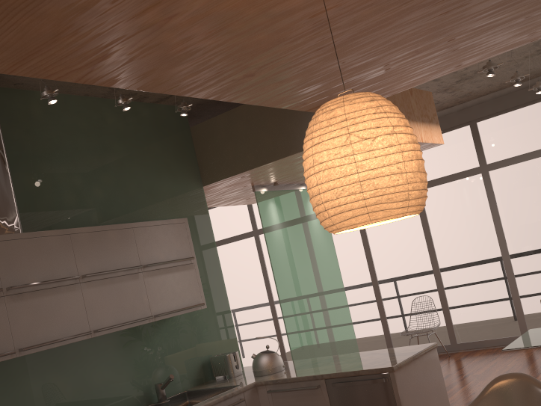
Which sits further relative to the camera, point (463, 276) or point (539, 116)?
point (463, 276)

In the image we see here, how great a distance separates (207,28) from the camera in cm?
296

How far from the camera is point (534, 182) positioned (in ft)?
28.5

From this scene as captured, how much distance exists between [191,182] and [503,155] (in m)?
4.79

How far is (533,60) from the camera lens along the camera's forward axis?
7.66m

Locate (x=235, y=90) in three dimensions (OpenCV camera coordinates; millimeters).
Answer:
(-211, -670, 3973)

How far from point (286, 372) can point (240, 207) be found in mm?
6621

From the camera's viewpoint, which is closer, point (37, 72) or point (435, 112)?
point (37, 72)

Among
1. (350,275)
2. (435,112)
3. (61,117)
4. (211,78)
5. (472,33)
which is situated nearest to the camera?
(211,78)

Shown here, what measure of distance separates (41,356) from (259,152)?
97.6 inches

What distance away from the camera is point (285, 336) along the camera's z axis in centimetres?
1115

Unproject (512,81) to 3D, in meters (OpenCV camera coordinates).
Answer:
(2.35, -1.18, 6.46)

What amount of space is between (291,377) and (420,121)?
3097 mm

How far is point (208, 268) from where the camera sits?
5970 millimetres

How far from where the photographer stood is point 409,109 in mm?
6493

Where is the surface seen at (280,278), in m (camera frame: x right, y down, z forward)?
(0.10, 0.79, 6.86)

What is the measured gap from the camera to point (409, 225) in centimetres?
973

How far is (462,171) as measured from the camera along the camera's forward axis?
30.3ft

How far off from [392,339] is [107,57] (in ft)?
25.9

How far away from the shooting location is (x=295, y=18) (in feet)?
10.1

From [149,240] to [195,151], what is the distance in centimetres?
149

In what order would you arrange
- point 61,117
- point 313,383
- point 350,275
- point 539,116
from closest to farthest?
point 313,383 → point 61,117 → point 539,116 → point 350,275
